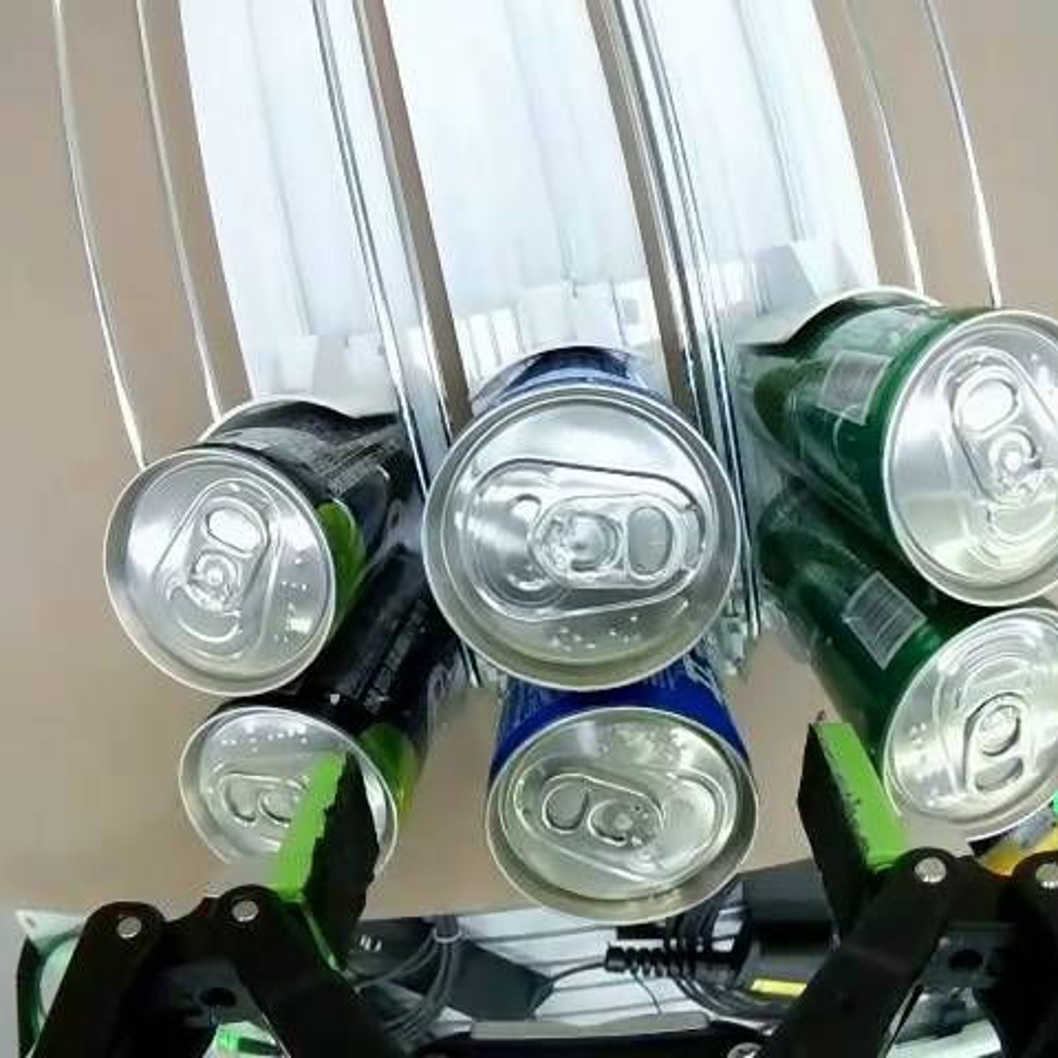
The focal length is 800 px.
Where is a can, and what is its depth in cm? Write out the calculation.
Pixel: (580, 523)
Endpoints: (474, 419), (687, 652)
Apparent span = √((687 - 474)² + (652 - 419)²) = 316 px
Actual span ≈ 5.1 cm
Distance from the camera = focal length × actual span / apparent span = 800 × 5.1 / 316 = 12.9 cm
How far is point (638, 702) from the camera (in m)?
0.135
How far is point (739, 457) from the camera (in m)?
0.253
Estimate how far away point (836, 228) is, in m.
0.233
